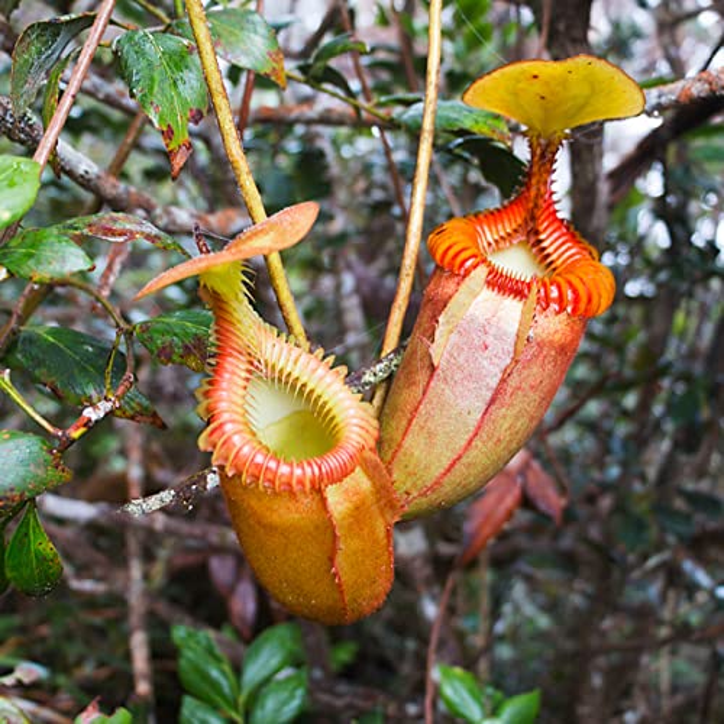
the dark red leaf at column 491, row 510 major axis length = 5.1 cm
the green leaf at column 76, row 369 major axis length = 4.7 cm
gripper opening for the thin twig at column 138, row 584 = 0.6 cm
